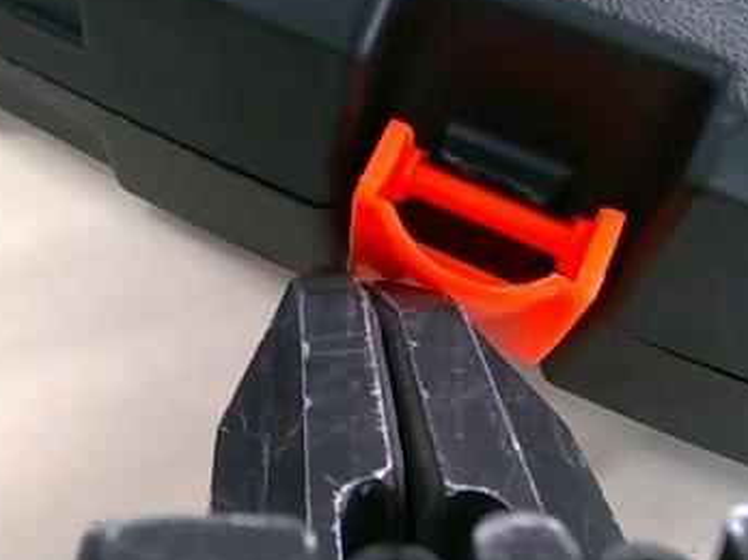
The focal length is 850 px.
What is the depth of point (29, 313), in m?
0.134
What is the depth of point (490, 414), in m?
0.067
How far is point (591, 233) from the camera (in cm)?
9.3
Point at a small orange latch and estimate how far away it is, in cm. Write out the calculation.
Pixel: (524, 319)
Edges: (353, 196), (595, 295)
Apparent span = √((595 − 353)² + (295 − 196)²) = 261 px
Actual span ≈ 2.7 cm
Distance from the camera = focal length × actual span / apparent span = 850 × 2.7 / 261 = 8.8 cm
